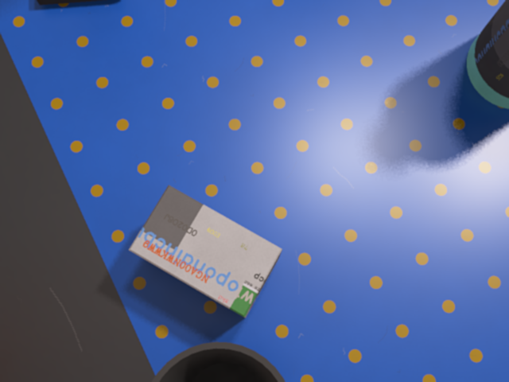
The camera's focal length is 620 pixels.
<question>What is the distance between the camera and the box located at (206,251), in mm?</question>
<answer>About 328 mm.</answer>
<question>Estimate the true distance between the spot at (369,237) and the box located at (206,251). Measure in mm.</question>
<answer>About 112 mm.</answer>
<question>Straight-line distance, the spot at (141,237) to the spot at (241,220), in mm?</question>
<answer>About 77 mm.</answer>
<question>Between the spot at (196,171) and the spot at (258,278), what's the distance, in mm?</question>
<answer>About 98 mm.</answer>
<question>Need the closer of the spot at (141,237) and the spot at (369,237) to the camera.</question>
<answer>The spot at (141,237).</answer>
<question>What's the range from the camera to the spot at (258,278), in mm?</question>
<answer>About 325 mm.</answer>
